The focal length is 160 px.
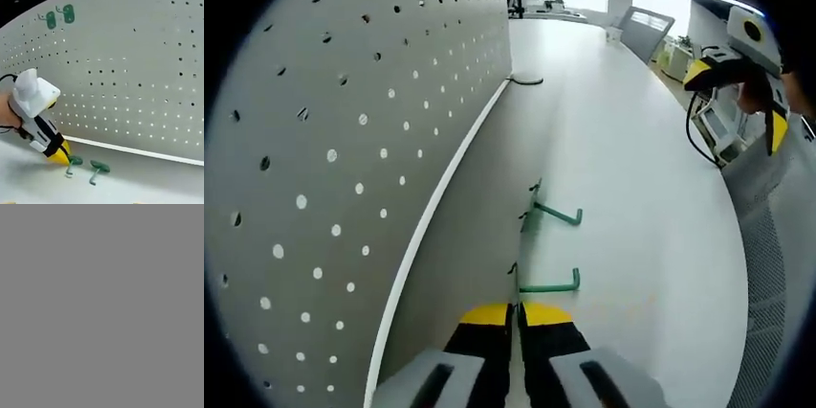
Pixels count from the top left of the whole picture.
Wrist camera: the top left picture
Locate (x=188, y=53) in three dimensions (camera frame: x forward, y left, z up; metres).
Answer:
(0.234, -0.151, 0.089)

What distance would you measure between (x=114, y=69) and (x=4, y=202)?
1.084 feet

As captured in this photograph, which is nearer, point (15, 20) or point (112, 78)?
point (112, 78)

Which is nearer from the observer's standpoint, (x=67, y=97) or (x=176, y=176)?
(x=176, y=176)

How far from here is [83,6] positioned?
0.918 feet

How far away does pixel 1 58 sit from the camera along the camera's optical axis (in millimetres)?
439

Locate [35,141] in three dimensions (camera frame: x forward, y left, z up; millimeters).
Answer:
(259, 120, -70)

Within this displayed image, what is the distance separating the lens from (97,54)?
12.05 inches

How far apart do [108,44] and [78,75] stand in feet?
0.324

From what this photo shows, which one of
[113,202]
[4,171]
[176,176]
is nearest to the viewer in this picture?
[113,202]

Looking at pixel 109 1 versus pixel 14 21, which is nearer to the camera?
pixel 109 1

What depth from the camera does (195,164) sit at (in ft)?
0.909

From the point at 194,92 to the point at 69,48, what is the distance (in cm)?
26.3

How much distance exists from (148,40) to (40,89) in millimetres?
205

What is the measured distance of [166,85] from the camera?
0.269 m

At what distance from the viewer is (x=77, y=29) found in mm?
305

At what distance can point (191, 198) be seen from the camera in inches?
7.79

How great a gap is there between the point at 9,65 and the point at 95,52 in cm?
30.4

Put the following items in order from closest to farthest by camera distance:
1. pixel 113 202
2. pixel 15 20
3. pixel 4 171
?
pixel 113 202, pixel 4 171, pixel 15 20

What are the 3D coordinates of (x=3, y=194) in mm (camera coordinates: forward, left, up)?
(218, 187, -173)

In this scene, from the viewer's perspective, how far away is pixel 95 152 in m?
0.351

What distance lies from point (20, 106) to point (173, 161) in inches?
12.67

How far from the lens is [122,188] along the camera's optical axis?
0.784 ft
